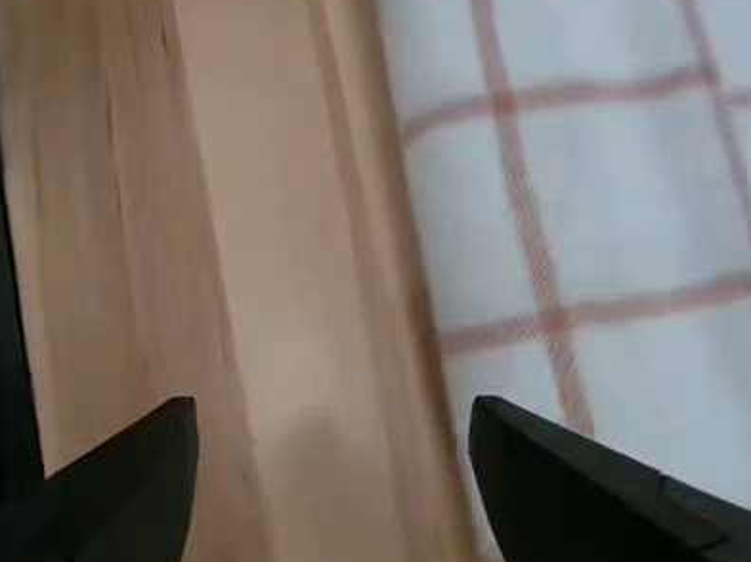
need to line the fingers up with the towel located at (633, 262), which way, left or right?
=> Right
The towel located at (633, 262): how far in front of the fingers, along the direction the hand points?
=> 73 millimetres
